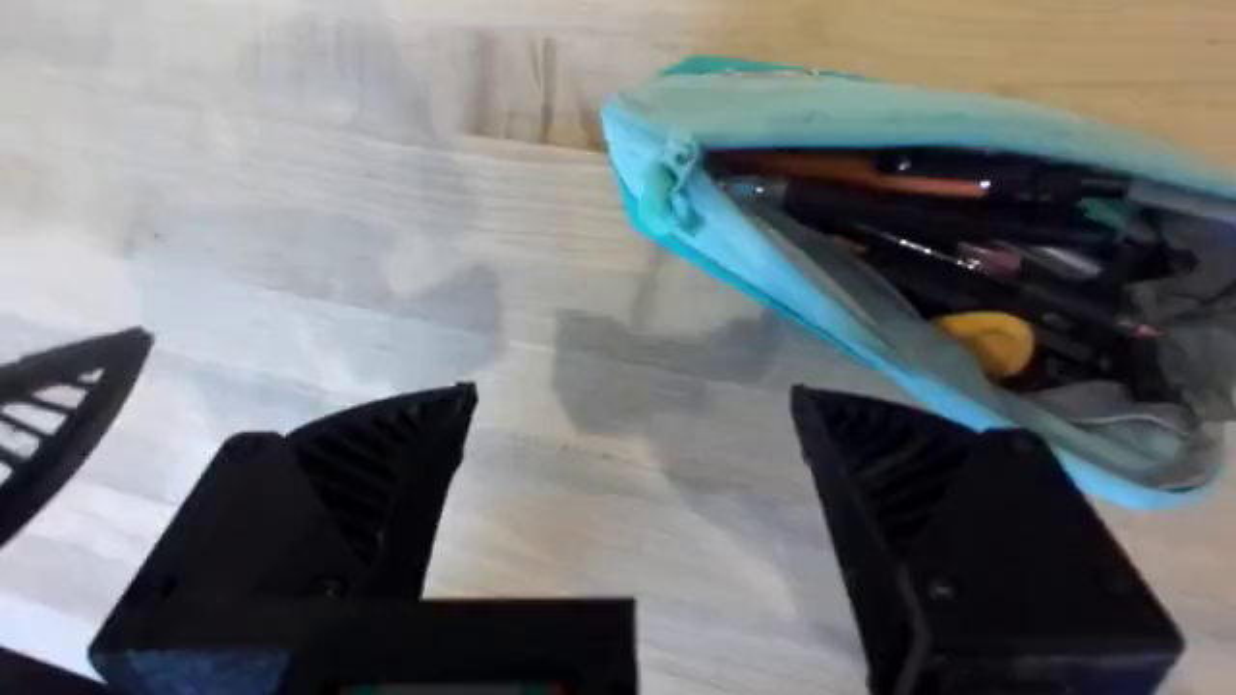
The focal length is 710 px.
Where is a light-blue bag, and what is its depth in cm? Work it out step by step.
Location: (848, 290)
Endpoints: (881, 374), (982, 94)
Span in the image = √((982 − 881)² + (374 − 94)²) = 298 px
Actual span ≈ 8.7 cm
Distance = focal length × actual span ÷ span in the image = 710 × 8.7 ÷ 298 = 20.7 cm
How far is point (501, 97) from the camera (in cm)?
32.3
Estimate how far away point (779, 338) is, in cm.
30.7
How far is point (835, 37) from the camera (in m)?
0.285
